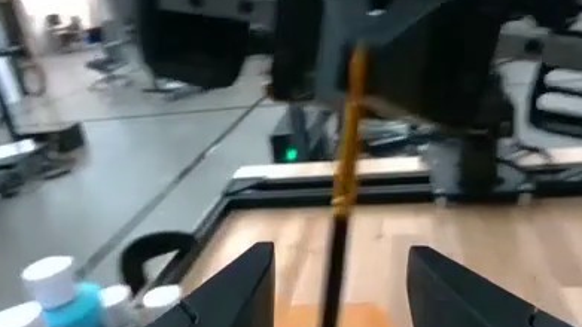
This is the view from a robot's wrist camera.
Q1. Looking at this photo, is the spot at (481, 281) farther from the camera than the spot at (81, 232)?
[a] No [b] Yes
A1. a

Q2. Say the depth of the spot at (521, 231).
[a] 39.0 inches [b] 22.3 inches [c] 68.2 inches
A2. b

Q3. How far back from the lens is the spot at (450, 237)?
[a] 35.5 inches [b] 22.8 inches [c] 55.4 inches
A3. b

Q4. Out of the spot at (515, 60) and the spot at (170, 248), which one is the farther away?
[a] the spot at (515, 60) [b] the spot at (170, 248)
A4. b

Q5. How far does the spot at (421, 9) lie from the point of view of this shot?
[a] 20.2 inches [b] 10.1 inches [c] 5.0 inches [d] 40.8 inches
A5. c

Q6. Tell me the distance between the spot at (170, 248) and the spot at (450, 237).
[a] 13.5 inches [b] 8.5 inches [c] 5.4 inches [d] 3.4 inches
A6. a

